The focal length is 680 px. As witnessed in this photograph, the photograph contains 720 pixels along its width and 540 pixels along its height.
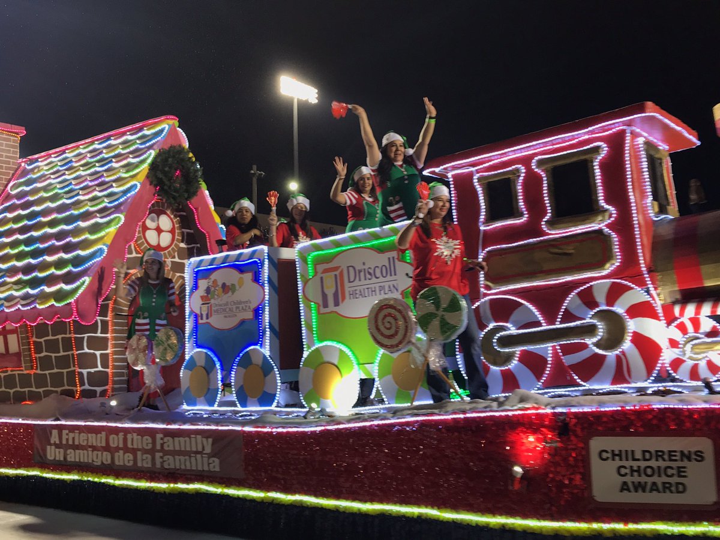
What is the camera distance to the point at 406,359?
5410 millimetres

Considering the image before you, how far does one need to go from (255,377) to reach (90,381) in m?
2.53

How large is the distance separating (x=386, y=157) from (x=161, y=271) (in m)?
2.88

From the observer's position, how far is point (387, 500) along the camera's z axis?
161 inches

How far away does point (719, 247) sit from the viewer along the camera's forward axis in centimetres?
436

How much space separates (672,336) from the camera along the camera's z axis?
4.64m

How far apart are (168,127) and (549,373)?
6386 mm

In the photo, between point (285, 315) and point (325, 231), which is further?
point (325, 231)

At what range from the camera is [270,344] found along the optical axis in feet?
20.9

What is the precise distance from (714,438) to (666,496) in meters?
0.35

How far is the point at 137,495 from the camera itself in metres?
5.64

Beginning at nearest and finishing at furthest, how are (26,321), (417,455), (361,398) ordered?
(417,455) < (361,398) < (26,321)

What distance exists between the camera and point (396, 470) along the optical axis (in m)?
4.05

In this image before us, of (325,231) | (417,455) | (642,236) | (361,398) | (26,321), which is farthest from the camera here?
(325,231)

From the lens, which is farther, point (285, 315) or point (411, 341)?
point (285, 315)

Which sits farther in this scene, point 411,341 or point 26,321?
point 26,321

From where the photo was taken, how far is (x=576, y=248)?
4867 millimetres

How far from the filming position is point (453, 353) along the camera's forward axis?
536 cm

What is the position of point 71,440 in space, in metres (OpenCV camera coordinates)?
(-2.60, 1.53, 6.14)

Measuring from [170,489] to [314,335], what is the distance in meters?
1.77

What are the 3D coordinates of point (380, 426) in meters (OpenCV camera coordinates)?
(0.13, 0.95, 4.13)

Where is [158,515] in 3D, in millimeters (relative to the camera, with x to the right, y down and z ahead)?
(-1616, 1968, 5469)

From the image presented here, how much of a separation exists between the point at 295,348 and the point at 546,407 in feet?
11.2
